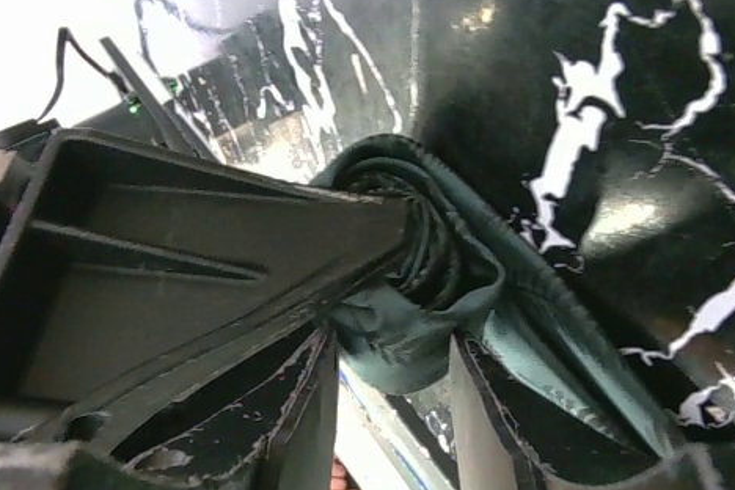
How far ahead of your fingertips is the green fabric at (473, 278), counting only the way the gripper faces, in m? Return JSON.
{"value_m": 0.008}
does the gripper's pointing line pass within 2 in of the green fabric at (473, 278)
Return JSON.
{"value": true}
